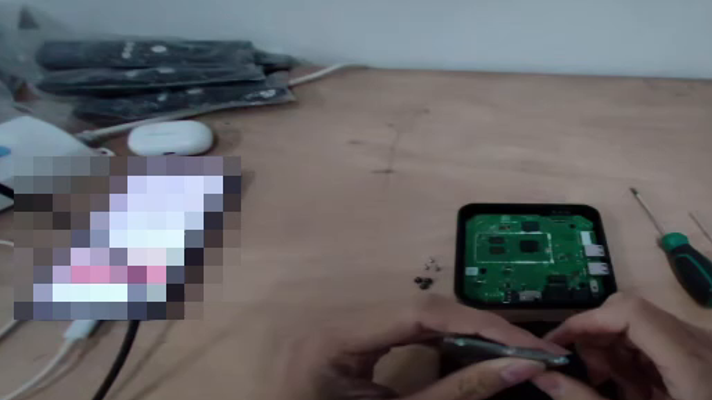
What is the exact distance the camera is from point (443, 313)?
0.536 ft

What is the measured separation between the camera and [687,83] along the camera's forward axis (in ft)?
1.445

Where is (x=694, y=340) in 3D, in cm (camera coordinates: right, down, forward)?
(13.5, 7.5, 13.9)

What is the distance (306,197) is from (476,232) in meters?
0.147

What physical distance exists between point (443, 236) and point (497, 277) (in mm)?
64

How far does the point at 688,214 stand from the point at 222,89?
0.438 metres

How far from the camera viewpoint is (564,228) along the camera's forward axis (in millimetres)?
305

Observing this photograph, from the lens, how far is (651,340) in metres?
0.145

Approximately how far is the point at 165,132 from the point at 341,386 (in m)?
0.349

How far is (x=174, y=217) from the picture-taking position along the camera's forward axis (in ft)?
1.292

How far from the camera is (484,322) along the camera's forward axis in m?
0.161

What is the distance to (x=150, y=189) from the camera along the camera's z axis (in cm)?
39.0

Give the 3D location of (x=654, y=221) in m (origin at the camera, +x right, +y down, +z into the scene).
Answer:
(0.233, 0.018, 0.300)

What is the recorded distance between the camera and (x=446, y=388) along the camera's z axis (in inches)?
6.57

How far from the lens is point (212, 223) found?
0.409 m

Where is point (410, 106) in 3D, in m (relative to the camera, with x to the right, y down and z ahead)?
(0.057, -0.125, 0.470)

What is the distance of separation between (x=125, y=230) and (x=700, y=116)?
1.730 ft
